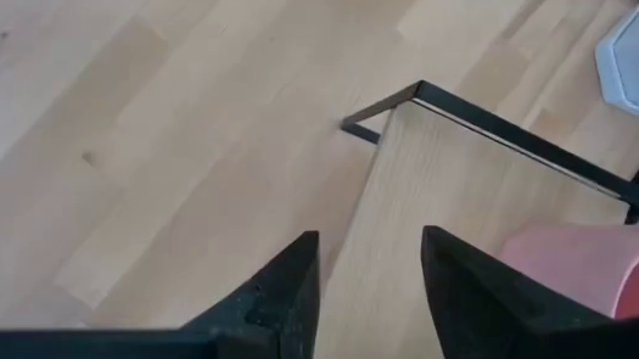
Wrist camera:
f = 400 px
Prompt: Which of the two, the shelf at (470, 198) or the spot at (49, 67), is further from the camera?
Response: The spot at (49, 67).

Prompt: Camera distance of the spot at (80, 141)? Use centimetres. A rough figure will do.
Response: ~35 centimetres.

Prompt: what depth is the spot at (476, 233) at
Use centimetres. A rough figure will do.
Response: ~26 centimetres.

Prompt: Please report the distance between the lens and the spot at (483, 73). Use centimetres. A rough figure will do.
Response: ~43 centimetres.

